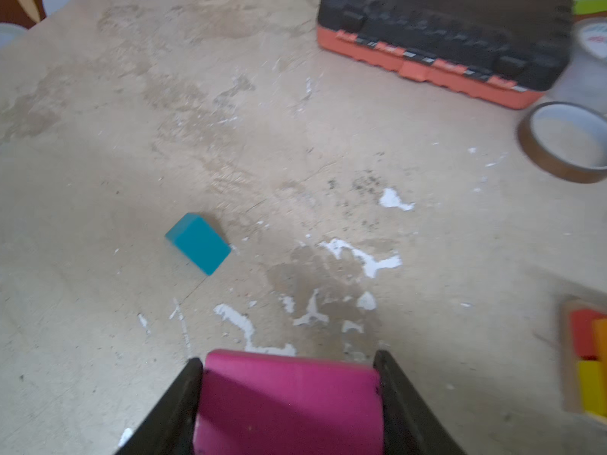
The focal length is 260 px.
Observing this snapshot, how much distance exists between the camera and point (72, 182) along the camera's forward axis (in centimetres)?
24.1

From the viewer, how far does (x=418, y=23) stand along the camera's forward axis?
28.5 cm

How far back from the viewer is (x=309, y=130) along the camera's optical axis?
0.287m

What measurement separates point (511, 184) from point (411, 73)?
16.1 centimetres

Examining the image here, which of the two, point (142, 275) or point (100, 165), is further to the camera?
point (100, 165)

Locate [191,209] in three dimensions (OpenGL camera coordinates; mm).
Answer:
(-108, 16, -237)

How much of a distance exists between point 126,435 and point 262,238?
6.32 inches

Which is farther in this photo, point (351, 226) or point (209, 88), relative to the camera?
point (209, 88)

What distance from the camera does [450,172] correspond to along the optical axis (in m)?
0.274

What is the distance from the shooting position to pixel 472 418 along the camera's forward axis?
0.607ft

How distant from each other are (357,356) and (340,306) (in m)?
0.035

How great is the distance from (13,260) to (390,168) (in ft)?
1.184

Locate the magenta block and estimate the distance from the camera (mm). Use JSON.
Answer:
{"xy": [288, 406], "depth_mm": 78}

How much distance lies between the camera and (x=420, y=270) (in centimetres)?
22.7

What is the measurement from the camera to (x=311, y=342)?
0.197 m

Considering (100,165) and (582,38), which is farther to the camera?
(582,38)

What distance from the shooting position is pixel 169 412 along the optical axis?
0.067 m

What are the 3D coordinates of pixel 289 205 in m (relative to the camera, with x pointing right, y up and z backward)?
(-0.014, 0.020, -0.245)
